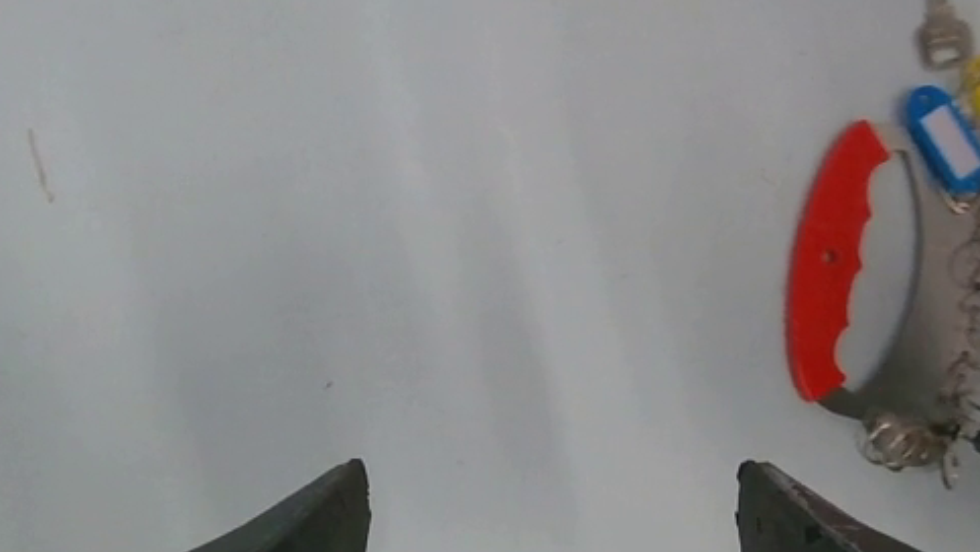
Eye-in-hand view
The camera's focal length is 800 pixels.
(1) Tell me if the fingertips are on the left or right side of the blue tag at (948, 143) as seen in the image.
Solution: Left
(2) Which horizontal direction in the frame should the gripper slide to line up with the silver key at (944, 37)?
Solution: Right
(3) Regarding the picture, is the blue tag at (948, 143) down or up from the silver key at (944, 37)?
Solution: Down
